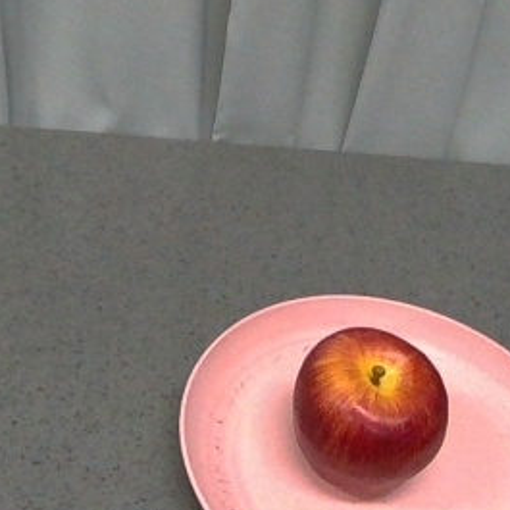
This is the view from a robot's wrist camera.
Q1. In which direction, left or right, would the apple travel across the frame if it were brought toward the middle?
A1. left

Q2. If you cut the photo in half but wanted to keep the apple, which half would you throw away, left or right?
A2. left

